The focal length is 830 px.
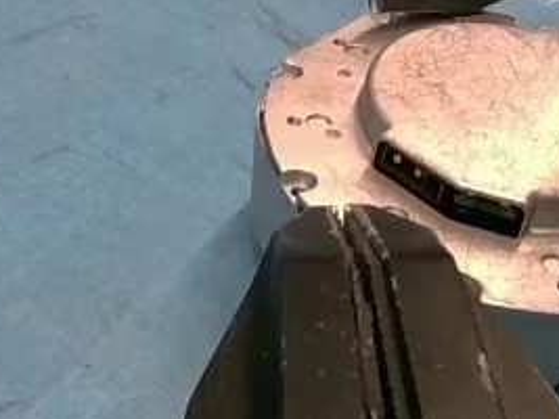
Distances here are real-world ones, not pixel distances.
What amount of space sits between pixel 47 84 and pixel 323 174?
0.365 feet

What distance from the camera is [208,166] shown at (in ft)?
0.68

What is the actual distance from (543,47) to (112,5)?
147 millimetres

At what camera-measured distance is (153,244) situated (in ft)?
0.61

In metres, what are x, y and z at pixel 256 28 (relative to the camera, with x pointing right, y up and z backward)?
(-0.007, 0.058, -0.263)

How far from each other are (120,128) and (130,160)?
0.54 inches

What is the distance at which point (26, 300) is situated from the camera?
16.9 centimetres

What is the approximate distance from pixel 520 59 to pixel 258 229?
0.07 m

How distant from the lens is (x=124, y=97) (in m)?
0.23

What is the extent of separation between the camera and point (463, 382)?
6.8 centimetres

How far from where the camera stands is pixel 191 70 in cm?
24.0

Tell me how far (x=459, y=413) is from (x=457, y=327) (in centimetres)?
1.0

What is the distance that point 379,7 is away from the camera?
0.611 feet

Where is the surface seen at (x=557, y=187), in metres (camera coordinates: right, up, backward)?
(0.049, 0.004, -0.145)

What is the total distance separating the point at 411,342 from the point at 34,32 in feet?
0.68

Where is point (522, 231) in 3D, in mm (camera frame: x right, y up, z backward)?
(43, -4, -145)

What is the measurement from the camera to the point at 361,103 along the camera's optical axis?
166mm

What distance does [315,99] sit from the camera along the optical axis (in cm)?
17.0
